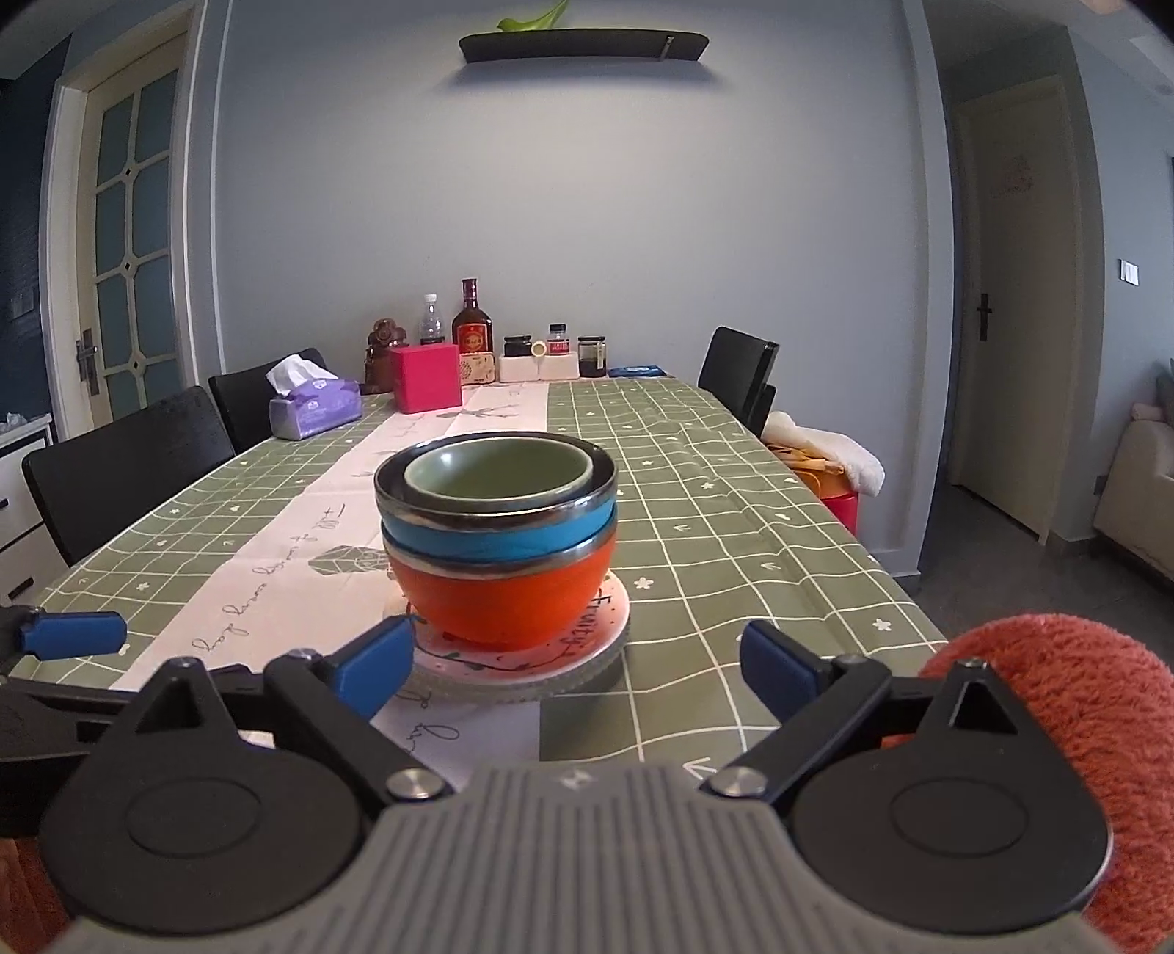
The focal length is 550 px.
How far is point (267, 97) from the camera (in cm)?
105.7
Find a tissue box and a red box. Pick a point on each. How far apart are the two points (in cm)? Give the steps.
Tissue box: at (320, 405), depth ≈ 88.2 cm
Red box: at (425, 372), depth ≈ 98.7 cm
Offset in the image plane ≈ 18.2 cm
Depth offset = 98.7 − 88.2 = 10.5 cm
Straight-line distance = √(offset in the image plane² + depth offset²) = √(18.2² + 10.5²) = 21.0 cm
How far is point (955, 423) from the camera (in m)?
2.469
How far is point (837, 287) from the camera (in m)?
1.315
